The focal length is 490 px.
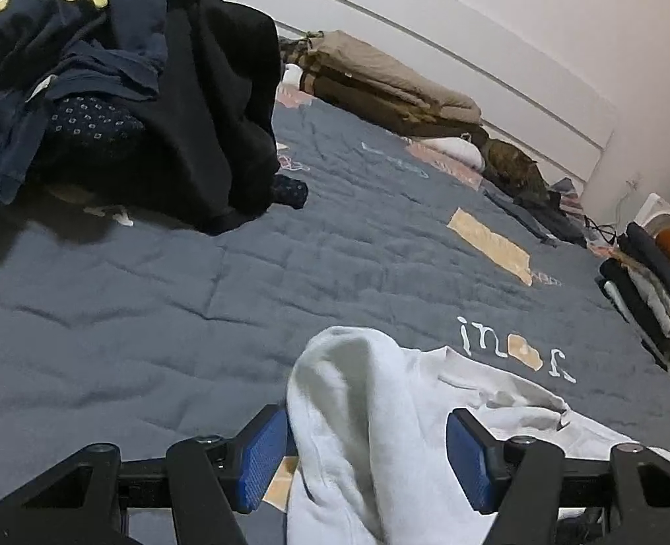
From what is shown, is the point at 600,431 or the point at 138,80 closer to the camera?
the point at 138,80

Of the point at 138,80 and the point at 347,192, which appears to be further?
the point at 347,192

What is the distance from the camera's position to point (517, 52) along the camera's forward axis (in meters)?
1.647

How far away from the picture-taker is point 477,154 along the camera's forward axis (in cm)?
153.2

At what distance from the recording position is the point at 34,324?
29.4 cm

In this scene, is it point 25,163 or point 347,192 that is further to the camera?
point 347,192

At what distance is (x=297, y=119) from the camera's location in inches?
42.44

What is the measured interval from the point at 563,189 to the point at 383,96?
896mm

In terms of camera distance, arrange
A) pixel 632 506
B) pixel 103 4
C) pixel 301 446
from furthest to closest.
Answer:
pixel 103 4, pixel 301 446, pixel 632 506

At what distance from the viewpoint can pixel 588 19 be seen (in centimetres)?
160.1

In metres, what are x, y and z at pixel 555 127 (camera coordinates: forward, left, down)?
(1.783, -0.871, -0.592)

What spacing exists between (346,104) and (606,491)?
1.401m

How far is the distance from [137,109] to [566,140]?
1.839 meters

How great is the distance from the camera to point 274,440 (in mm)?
129

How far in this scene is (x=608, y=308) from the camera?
3.232 ft

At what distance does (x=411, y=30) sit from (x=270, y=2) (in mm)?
504

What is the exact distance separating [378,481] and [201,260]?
0.883 ft

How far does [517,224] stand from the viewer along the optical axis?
1213 millimetres

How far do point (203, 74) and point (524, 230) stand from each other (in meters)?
0.953

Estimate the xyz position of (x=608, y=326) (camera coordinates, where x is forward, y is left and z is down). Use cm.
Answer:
(86.9, -53.9, 10.1)

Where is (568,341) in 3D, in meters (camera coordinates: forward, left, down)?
(0.698, -0.359, 0.104)

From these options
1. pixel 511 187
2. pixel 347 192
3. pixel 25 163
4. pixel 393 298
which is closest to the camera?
pixel 25 163

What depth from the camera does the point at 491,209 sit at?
1.213m
